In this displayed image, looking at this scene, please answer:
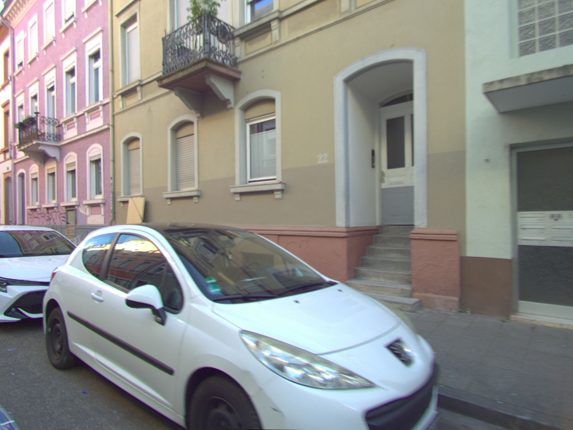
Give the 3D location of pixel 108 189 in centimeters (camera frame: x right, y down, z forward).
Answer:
(-586, -83, 1135)

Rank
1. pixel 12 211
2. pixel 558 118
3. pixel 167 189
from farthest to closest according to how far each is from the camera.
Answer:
pixel 12 211
pixel 167 189
pixel 558 118

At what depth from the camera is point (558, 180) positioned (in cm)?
463

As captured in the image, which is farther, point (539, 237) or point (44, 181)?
point (44, 181)

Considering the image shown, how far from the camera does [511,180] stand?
471 cm

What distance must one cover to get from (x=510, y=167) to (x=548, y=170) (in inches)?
18.3

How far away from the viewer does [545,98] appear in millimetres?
4476

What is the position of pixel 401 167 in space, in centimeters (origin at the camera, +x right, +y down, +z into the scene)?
(219, -89, 703)

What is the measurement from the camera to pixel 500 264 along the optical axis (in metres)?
4.79

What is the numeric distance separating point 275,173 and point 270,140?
27.0 inches

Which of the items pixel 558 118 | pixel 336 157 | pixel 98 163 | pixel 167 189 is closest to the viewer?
pixel 558 118

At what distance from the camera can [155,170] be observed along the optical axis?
31.5ft

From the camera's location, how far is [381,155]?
7160 millimetres

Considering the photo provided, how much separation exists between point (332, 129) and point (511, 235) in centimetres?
306

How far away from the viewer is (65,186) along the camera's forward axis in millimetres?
13613

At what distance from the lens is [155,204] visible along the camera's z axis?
31.6ft

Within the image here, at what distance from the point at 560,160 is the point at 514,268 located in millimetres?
1407

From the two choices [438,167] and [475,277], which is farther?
[438,167]

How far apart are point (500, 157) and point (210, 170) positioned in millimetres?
5683

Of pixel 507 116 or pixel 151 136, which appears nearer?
pixel 507 116

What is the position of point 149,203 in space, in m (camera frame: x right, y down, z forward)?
(-3.86, -0.31, 9.84)

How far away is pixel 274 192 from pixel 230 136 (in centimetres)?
176

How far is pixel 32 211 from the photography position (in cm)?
1608
